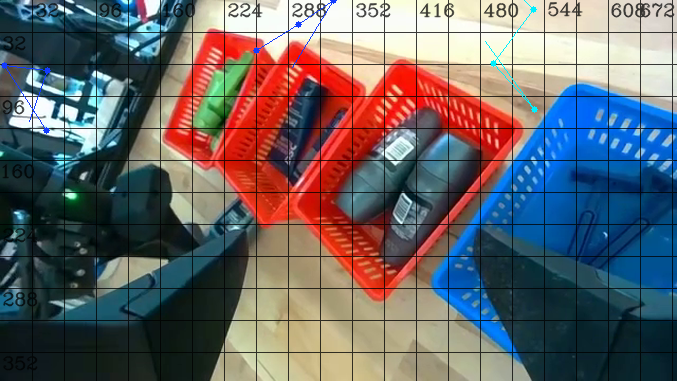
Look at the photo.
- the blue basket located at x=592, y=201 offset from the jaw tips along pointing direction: 10.3 centimeters
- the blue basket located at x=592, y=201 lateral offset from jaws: right: 15.0 centimeters
